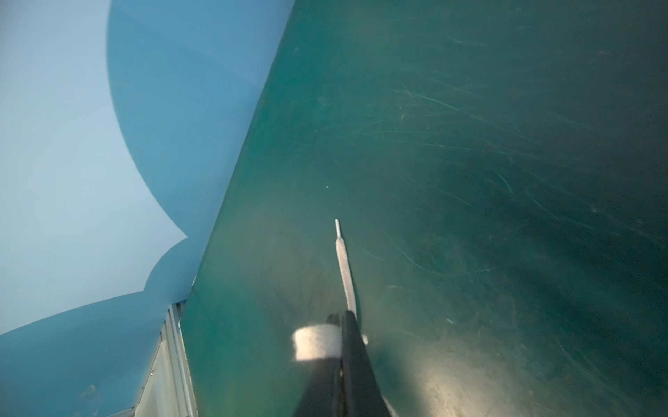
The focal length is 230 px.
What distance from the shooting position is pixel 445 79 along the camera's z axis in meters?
0.189

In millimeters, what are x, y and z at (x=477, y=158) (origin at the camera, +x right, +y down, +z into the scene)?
(99, -21, 164)

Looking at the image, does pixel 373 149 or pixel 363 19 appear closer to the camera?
pixel 373 149

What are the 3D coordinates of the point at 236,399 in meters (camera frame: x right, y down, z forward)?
(-0.129, 0.254, 0.303)

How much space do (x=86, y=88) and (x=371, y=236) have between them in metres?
0.429

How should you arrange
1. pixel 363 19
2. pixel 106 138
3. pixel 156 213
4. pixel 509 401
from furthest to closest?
pixel 156 213 → pixel 106 138 → pixel 363 19 → pixel 509 401

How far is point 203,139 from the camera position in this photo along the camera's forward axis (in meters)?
0.437

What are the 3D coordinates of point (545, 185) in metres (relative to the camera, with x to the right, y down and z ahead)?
(0.123, -0.002, 0.137)

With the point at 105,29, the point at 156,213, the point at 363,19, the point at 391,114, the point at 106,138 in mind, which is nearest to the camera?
the point at 391,114

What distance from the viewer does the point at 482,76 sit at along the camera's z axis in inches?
6.75

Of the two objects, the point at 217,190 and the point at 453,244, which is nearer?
the point at 453,244

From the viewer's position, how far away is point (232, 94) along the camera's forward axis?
43.4 cm

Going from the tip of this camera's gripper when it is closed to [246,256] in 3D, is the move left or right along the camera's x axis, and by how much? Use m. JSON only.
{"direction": "left", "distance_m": 0.131}

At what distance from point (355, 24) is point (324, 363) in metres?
0.311

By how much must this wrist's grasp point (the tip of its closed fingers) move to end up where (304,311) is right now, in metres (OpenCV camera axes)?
(-0.032, 0.070, 0.155)

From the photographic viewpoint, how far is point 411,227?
18.7 centimetres

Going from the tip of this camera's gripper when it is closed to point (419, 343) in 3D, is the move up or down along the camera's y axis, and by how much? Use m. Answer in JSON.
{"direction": "down", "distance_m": 0.052}

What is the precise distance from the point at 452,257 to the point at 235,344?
0.320 metres

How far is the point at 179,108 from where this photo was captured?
1.299ft

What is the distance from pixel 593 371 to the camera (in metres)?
0.113

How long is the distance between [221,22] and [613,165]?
1.607 feet

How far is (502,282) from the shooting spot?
0.467 ft

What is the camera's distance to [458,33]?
18.9 centimetres

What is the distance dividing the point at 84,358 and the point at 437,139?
0.727 m

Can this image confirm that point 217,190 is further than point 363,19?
Yes

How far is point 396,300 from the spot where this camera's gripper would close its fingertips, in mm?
107

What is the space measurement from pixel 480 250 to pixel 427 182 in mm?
57
